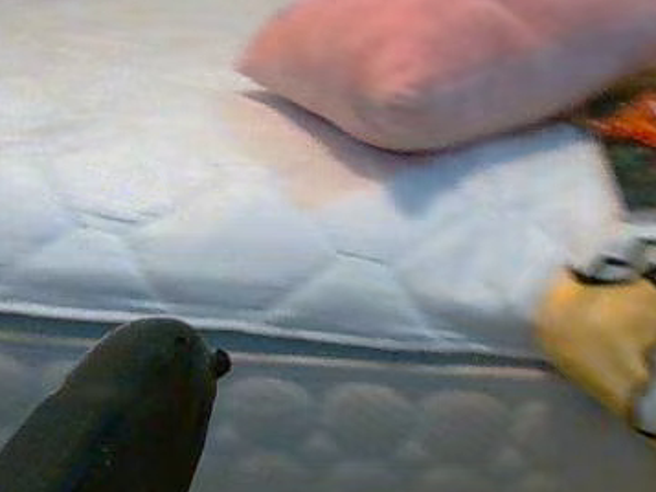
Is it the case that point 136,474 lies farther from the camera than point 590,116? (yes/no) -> No.
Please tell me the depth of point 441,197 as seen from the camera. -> 52.3 centimetres.
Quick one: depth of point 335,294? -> 47.9 centimetres.
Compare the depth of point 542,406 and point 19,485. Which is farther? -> Point 542,406.
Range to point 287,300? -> 48.1 centimetres.
